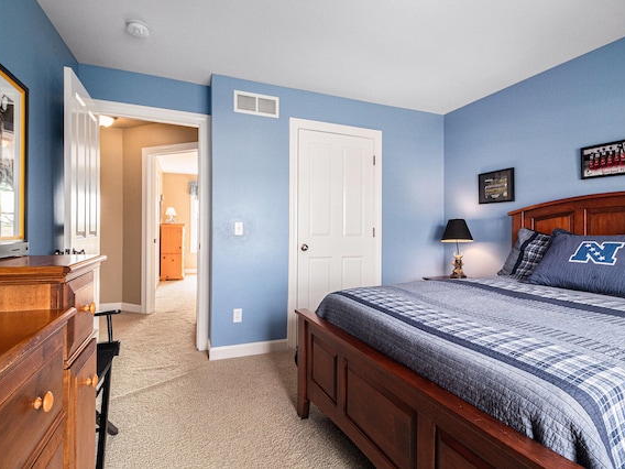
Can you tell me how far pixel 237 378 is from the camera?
2618 mm

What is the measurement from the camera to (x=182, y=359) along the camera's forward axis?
298cm

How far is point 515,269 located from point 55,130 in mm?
3317

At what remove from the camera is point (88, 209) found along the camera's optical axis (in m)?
2.44

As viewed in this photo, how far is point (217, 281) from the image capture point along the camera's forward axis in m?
3.02

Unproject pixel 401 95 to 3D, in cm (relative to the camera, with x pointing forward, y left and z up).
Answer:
(339, -88, 137)

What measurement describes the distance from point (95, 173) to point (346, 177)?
84.1 inches

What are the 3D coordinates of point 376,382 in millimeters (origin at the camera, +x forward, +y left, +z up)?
(1378, -259, -591)

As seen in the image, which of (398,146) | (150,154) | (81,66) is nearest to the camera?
(81,66)

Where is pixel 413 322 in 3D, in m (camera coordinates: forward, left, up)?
(1.39, -0.41, -0.35)

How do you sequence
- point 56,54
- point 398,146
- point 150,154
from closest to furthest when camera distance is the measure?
1. point 56,54
2. point 398,146
3. point 150,154

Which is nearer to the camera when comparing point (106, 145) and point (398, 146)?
point (398, 146)

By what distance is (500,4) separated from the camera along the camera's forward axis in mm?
2013

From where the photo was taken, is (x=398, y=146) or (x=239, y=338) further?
(x=398, y=146)

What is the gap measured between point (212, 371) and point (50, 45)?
2.47 m

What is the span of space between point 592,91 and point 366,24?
178 cm

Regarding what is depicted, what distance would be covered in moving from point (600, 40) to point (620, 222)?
4.22ft

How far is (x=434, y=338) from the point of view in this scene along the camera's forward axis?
1.21m

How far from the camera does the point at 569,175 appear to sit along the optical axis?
2.68m

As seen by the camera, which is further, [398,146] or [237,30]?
[398,146]

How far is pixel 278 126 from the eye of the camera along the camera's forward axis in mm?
3213

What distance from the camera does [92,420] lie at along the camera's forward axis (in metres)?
1.30

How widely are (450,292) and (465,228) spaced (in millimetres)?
1713
